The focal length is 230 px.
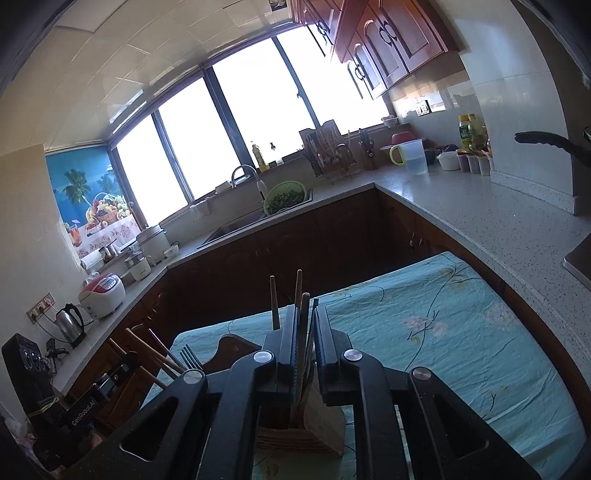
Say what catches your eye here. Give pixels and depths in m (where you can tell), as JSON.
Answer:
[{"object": "fork", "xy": [190, 358]}, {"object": "teal floral cloth", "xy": [443, 332], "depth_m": 0.288}, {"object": "countertop", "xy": [480, 222], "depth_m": 0.398}, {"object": "upright chopstick", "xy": [304, 325]}, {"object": "wooden holder", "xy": [317, 421], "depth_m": 0.163}]

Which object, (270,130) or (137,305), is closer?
(137,305)

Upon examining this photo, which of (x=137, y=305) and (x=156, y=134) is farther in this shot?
(x=156, y=134)

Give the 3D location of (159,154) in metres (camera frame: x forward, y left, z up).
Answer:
(1.736, 1.357, 0.951)

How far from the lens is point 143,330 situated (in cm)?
101.2

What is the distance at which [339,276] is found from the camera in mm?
1339

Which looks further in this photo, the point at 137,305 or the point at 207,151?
the point at 207,151

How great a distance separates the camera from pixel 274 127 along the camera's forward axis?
1643 millimetres

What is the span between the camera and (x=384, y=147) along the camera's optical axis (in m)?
1.359

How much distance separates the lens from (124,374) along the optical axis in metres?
0.142

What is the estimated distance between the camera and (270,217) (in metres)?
1.278

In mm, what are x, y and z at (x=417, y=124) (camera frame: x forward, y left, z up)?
(1264, -834, 913)

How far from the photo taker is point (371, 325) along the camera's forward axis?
377mm

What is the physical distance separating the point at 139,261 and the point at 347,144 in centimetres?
166.1

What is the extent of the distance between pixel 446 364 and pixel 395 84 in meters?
1.157

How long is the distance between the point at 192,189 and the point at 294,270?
1.321 m

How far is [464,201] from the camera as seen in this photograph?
51.0 cm

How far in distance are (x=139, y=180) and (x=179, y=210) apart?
63.7 cm
